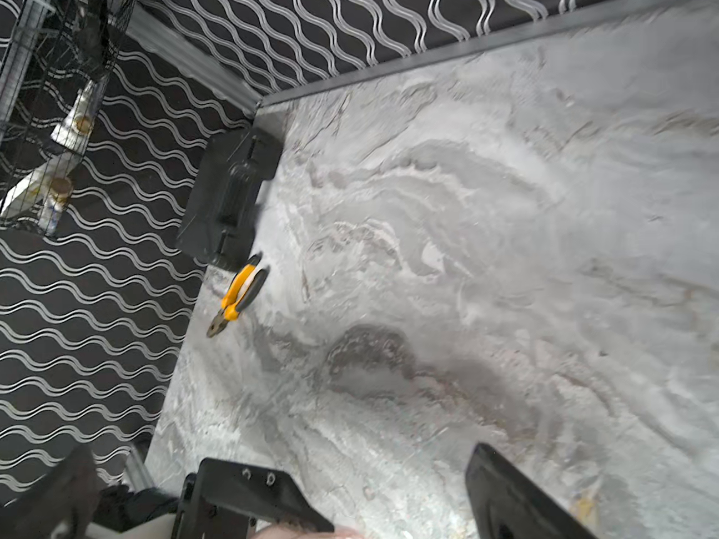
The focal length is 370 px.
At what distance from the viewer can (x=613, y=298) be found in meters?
0.322

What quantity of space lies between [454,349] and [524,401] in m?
0.067

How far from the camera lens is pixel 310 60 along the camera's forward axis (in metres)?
0.612

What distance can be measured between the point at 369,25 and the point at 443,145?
205mm

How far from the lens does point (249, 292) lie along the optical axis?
1.914ft

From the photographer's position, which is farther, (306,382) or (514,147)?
(306,382)

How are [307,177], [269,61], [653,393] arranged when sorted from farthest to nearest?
[269,61]
[307,177]
[653,393]

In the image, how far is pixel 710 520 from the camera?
27.0cm

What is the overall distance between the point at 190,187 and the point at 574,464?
71.4 centimetres

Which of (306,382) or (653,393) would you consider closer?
(653,393)

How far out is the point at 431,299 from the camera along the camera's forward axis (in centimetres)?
40.7

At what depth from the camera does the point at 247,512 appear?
21.5cm

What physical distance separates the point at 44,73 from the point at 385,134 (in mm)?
542

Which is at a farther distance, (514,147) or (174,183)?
(174,183)

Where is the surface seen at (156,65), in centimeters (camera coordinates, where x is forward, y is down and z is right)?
(63.7, -36.4, -38.7)

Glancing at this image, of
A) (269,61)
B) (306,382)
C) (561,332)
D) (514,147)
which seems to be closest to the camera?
(561,332)

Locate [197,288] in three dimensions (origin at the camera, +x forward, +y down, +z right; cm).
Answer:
(77.1, 3.9, -36.0)

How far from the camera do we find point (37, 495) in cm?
6.6

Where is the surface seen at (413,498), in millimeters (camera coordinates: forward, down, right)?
(369, 197, 45)

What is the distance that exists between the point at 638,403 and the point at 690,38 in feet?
0.852

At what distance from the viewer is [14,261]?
20.34 inches

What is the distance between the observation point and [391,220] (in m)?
0.462

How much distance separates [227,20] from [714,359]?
67.6cm
